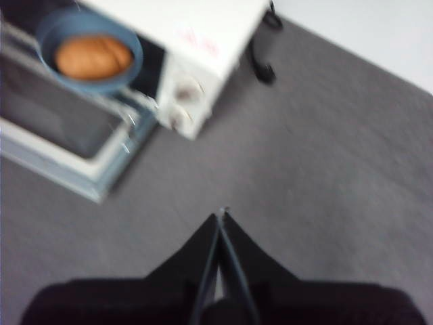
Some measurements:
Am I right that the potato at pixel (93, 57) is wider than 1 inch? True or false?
True
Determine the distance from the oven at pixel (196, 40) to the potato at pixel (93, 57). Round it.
About 5 inches
